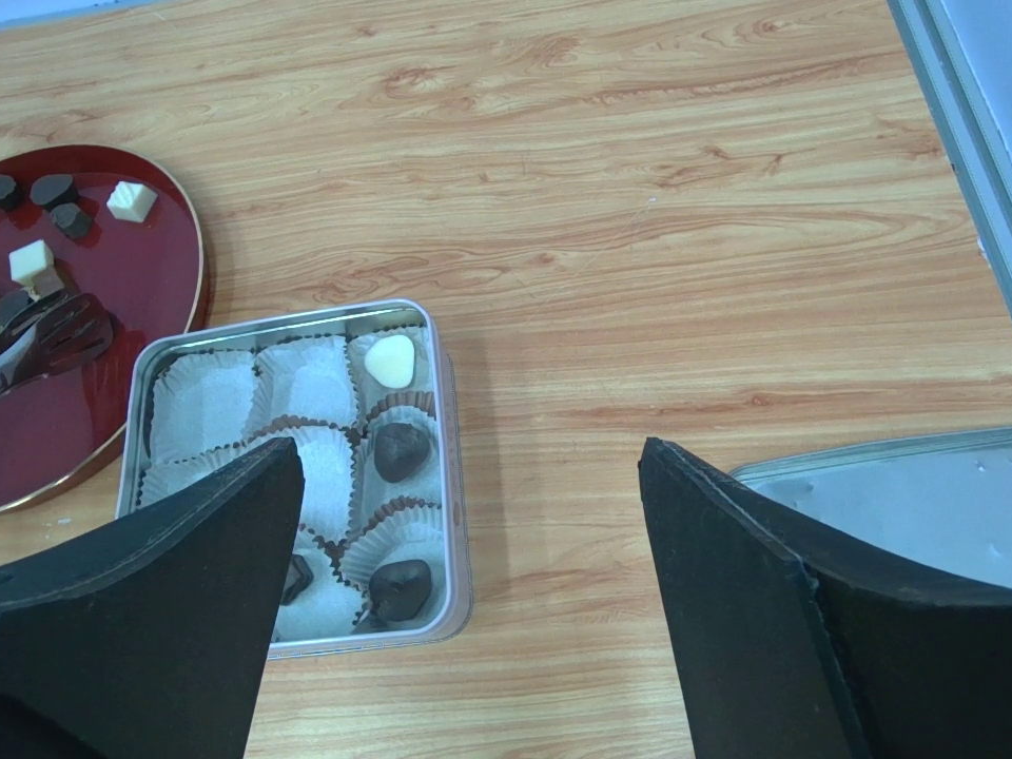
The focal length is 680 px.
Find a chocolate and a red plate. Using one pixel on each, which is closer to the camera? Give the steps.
Chocolate: pixel (402, 581), depth ≈ 35.7 cm
Red plate: pixel (41, 439), depth ≈ 45.5 cm
Depths: 35.7 < 45.5
Closer to the camera: chocolate
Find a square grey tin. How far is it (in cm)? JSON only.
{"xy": [355, 319], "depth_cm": 40.9}
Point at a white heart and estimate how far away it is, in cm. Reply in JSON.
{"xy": [388, 362], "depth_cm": 41.1}
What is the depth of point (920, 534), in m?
0.346
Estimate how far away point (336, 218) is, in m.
0.494
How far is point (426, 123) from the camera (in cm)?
51.7
